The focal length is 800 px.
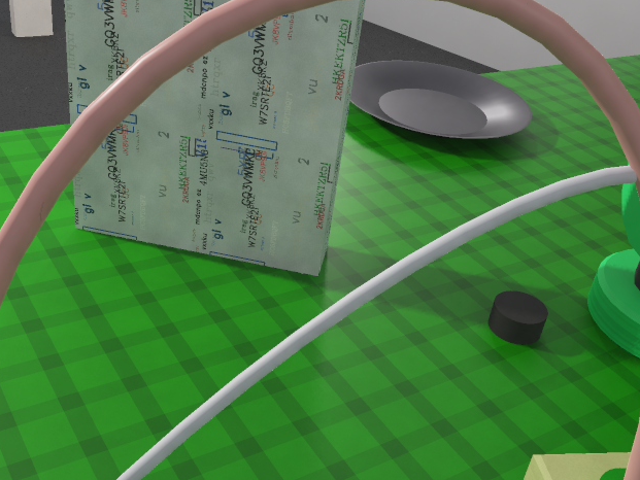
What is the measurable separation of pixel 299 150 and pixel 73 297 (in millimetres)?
200

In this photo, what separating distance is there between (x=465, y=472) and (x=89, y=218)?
0.367m

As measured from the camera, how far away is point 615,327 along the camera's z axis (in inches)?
24.51

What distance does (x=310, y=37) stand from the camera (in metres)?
0.556

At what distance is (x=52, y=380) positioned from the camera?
0.522 meters

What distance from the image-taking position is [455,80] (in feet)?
3.451

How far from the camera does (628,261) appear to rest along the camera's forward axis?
2.209 ft

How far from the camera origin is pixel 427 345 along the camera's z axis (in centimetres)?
60.0

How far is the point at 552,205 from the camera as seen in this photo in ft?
2.684

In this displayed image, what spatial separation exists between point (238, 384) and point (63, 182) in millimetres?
91

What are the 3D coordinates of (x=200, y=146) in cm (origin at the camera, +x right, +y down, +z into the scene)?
(-9.1, -7.1, 61.5)

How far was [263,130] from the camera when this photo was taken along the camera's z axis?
1.964 ft

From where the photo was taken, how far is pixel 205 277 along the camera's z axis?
0.639 metres

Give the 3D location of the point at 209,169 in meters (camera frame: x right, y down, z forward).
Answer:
(-0.085, -0.055, 0.624)

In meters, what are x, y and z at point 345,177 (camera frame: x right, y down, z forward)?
(0.026, -0.063, 0.813)

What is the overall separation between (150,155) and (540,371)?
13.34 inches
